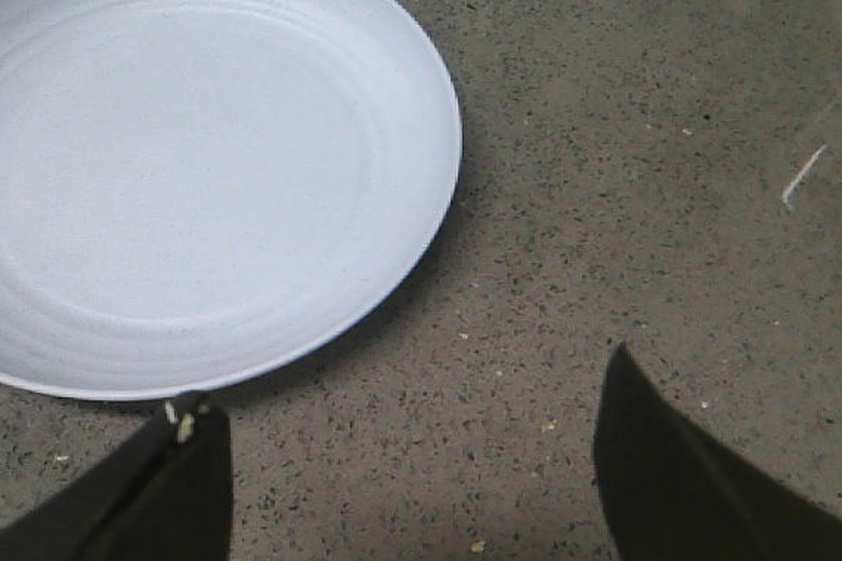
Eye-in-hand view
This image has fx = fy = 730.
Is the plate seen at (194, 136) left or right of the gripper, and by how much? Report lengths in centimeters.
9.1 left
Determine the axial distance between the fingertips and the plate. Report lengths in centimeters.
21.3
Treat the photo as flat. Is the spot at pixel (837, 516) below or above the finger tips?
below
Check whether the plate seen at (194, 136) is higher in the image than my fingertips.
yes
